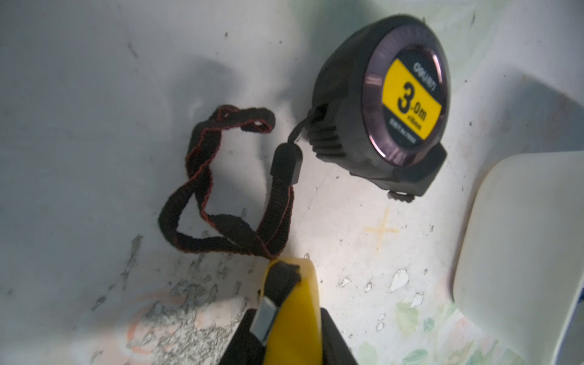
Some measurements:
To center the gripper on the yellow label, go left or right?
right

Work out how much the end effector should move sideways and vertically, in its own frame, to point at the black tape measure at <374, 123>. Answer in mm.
right 31 mm, up 77 mm

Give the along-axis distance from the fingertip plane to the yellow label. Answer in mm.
20 mm

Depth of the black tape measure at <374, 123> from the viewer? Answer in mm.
71 mm

